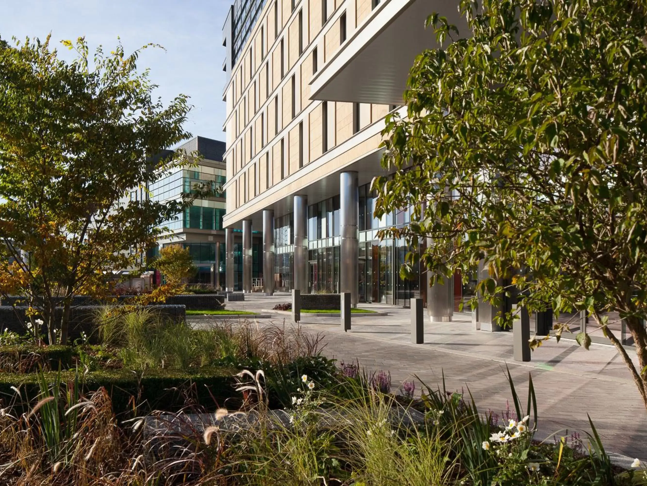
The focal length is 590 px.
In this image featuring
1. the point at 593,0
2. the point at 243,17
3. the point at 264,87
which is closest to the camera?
the point at 593,0

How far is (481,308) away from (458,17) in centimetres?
877

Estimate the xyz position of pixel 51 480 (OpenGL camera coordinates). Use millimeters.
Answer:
(-1922, -1671, -4243)

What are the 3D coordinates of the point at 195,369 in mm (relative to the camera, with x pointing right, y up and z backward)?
(-1509, -1495, -7079)

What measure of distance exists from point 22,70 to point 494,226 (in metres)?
8.28

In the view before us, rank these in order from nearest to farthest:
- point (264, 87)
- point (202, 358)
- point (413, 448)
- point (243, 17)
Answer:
1. point (413, 448)
2. point (202, 358)
3. point (264, 87)
4. point (243, 17)

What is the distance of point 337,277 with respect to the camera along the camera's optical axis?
3815 centimetres

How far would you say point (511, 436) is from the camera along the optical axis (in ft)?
13.1

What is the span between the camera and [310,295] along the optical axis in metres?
25.7

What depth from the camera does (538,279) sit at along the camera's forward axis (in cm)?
322

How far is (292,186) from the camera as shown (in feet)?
124

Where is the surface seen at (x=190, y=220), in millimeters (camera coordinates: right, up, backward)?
(-16035, 2733, -72064)

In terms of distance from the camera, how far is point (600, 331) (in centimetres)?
1351

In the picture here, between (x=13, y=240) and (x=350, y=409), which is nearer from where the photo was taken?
(x=350, y=409)

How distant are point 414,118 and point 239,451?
8.33ft

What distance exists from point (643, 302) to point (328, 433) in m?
2.45

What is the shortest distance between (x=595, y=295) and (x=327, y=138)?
101 feet

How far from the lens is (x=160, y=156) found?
444 inches

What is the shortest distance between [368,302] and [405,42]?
20314mm

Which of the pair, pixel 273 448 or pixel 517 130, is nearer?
pixel 517 130

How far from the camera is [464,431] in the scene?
438cm

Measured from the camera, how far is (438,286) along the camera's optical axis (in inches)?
868
